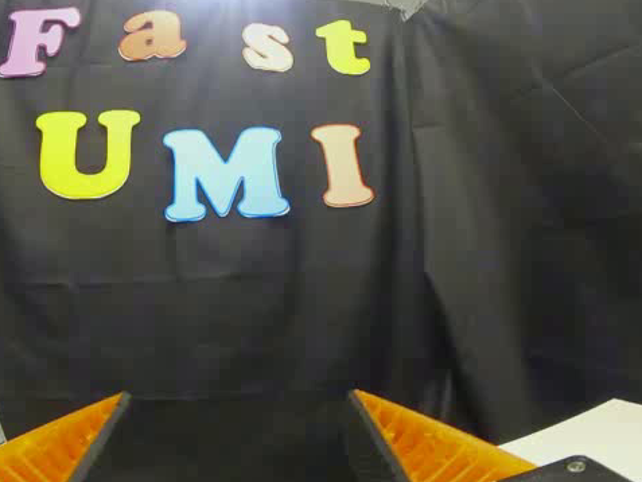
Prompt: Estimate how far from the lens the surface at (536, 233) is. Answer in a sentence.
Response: That's 95 centimetres.

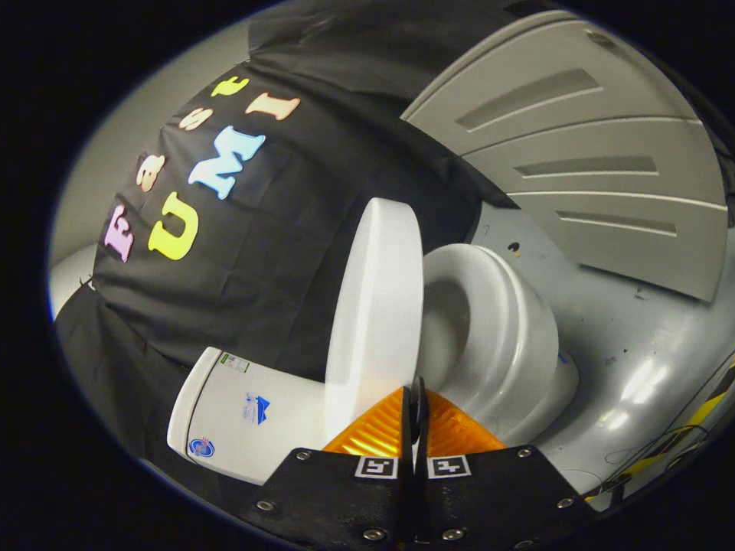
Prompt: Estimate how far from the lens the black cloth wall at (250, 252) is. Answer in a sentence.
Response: That's 100 centimetres.

